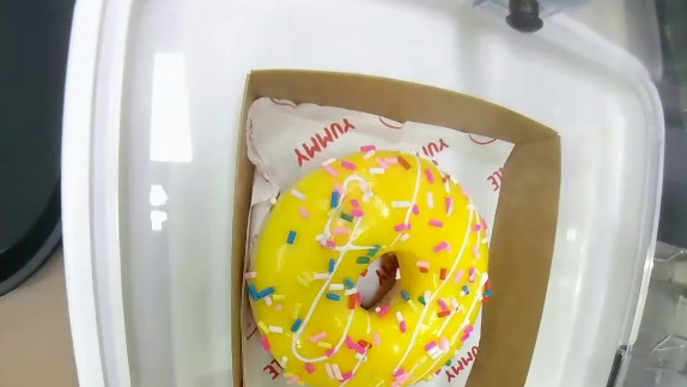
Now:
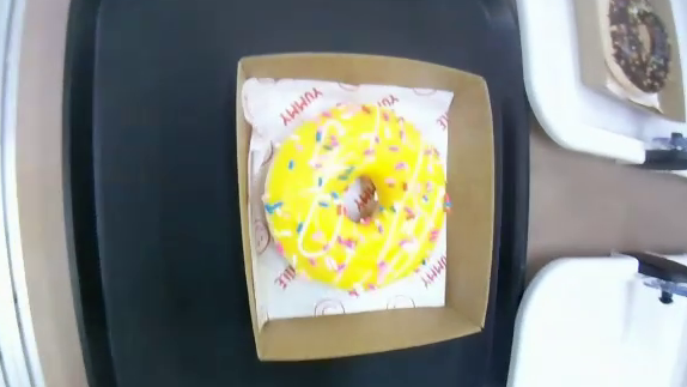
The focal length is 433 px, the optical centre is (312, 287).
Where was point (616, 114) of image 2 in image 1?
out of view
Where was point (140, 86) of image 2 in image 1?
out of view
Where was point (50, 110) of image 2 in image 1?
out of view
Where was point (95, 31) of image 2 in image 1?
out of view
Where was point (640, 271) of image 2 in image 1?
out of view
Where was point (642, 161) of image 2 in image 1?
out of view
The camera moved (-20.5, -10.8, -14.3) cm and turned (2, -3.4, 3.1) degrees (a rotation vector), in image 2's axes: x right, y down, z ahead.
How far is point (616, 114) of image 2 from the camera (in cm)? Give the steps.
In image 1: out of view, so can't triangulate
Depth by eye ~ 26.4 cm
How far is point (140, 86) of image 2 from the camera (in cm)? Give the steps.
In image 1: out of view, so can't triangulate
Depth by eye ~ 19.7 cm
